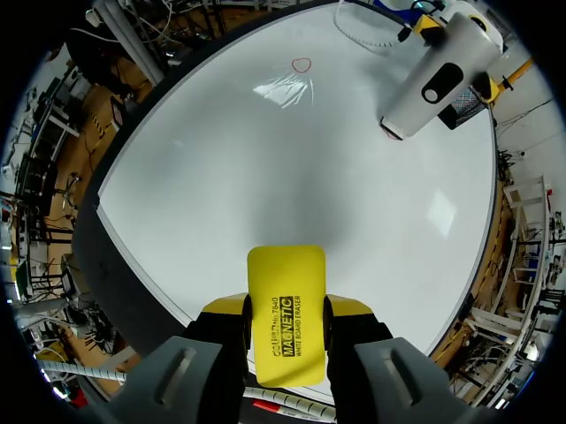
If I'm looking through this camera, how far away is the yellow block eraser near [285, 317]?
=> 9 cm, roughly.
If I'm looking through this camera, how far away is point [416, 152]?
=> 20 cm, roughly.
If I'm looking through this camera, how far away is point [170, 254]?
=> 18 cm, roughly.
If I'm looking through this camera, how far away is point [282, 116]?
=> 20 cm, roughly.
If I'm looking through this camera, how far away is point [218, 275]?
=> 18 cm, roughly.
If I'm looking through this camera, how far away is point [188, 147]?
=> 20 cm, roughly.
